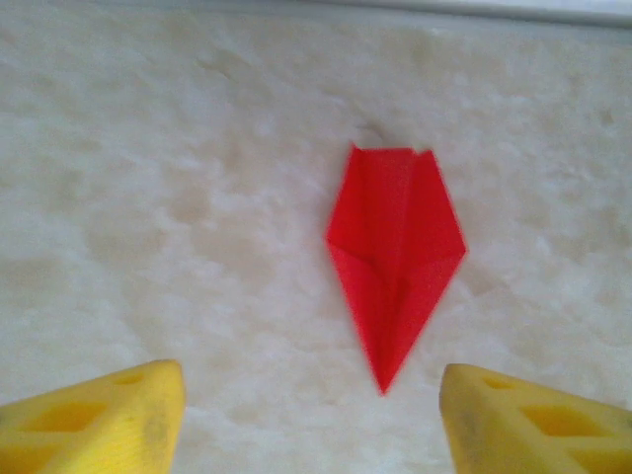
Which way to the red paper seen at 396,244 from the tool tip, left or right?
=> right
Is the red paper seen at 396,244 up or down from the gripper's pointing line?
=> down
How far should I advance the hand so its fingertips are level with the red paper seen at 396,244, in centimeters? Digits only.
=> 19.9
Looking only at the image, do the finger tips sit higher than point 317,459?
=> yes
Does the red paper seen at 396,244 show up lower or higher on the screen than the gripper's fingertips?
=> higher
